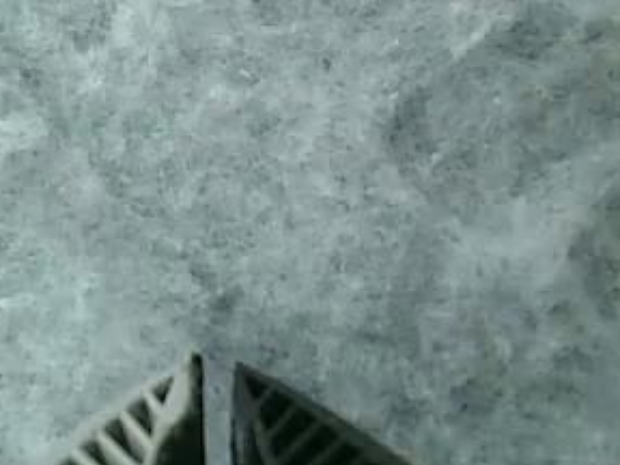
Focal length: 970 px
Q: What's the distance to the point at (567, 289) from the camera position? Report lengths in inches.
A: Roughly 5.7 inches.
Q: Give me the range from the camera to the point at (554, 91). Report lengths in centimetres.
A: Roughly 15.2 centimetres.
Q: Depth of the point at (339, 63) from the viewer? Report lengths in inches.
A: Roughly 6.0 inches.
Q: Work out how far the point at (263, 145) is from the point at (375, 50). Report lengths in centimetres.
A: Roughly 2.3 centimetres.
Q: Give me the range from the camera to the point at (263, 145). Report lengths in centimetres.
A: Roughly 15.0 centimetres.
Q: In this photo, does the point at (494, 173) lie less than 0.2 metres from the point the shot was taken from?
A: Yes.
